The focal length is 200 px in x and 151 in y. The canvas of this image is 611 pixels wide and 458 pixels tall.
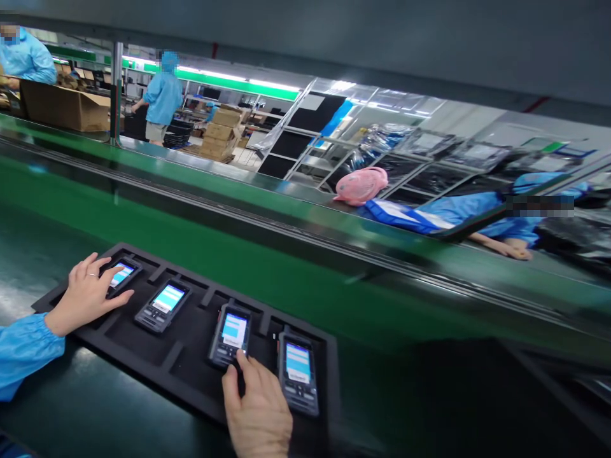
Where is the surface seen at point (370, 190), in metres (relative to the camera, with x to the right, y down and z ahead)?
(0.317, -0.291, 1.528)

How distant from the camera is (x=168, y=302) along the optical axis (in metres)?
0.306

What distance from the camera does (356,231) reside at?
5.362 ft

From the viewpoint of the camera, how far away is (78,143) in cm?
85.6

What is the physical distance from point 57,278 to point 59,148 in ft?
5.808

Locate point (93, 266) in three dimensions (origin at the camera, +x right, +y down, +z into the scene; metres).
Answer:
(-0.307, 0.088, 0.218)

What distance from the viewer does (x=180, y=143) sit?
10.249 feet

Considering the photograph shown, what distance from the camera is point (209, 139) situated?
2.892 m

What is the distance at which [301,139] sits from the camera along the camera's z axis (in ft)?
10.706

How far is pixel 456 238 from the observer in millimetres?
1615

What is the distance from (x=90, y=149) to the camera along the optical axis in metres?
0.894

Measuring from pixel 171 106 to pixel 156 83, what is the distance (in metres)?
0.327

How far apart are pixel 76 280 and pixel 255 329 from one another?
12.98 inches

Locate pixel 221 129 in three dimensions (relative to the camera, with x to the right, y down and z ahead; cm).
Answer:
(-98.6, -184.3, 268.9)

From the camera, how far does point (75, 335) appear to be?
18.4cm
